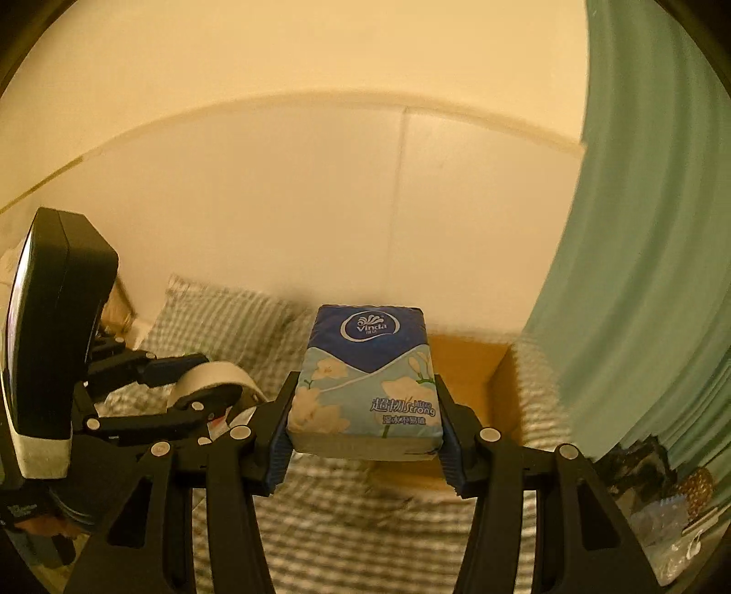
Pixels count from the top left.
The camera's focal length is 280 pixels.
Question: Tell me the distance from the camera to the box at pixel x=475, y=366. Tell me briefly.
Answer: Roughly 0.414 m from the viewpoint.

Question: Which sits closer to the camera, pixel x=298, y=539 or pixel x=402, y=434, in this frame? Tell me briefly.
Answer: Pixel x=402, y=434 is in front.

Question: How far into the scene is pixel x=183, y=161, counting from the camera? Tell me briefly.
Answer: Around 0.434 m.

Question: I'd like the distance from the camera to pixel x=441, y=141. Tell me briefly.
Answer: I'd say 0.376 m.

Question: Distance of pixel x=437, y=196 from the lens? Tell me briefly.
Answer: About 0.431 m from the camera.

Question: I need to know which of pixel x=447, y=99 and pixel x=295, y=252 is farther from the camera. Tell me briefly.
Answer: Pixel x=295, y=252, it's more distant.

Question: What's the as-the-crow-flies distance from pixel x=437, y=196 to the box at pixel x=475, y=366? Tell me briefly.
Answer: Around 0.282 m, point to point.

